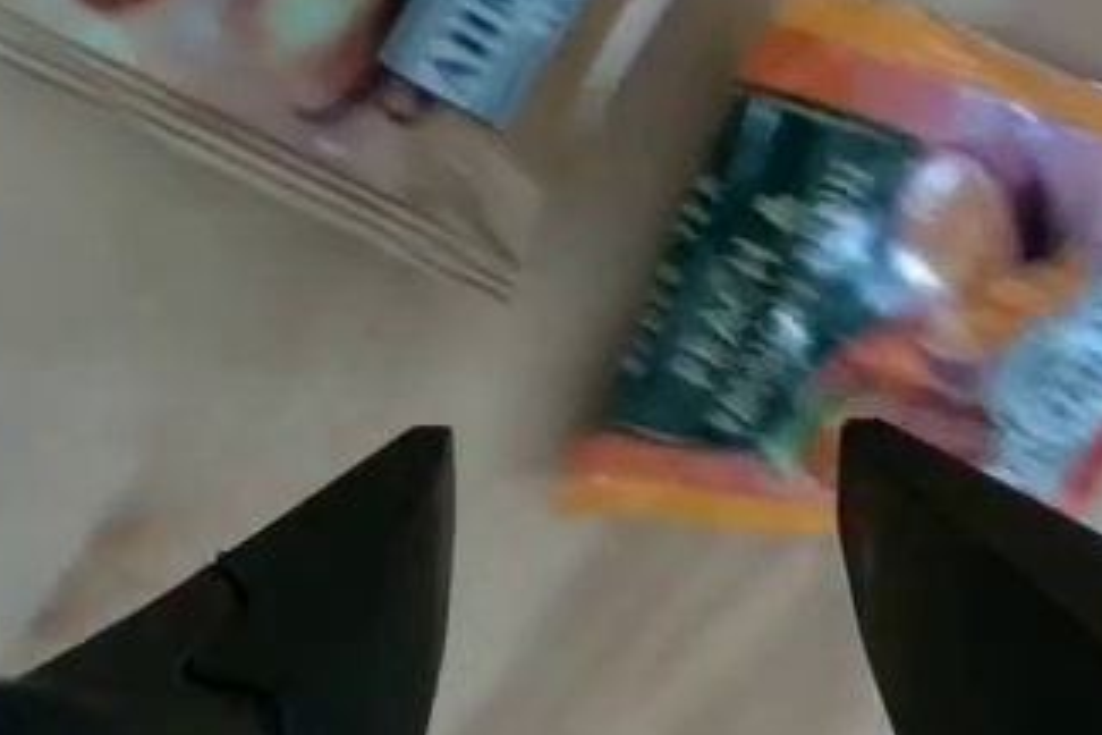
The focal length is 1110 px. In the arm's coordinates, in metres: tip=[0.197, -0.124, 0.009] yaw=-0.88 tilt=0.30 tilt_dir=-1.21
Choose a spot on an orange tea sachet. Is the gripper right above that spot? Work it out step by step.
Orange tea sachet: pixel (926, 301)
Going straight down, the gripper lands at: (601, 392)
Gap right in the picture ~ 0.038 m
Gap up in the picture ~ 0.008 m
Picture right, in the arm's axes = (cos(yaw), sin(yaw)) = (cos(-0.88), sin(-0.88)) = (0.637, -0.771)
Picture up, in the arm's axes = (-sin(yaw), cos(yaw)) = (0.771, 0.637)
Move = gap right * picture right + gap up * picture up = 0.038 * (0.637, -0.771) + 0.008 * (0.771, 0.637) = (0.030, -0.024) m
Target = tip + move = (0.197, -0.124) + (0.030, -0.024) = (0.227, -0.148) m
Distance to move = sqrt(0.030**2 + (-0.024)**2) = 0.038 m
Lined up (within 0.02 m)? 0.038 >= 0.02, so no
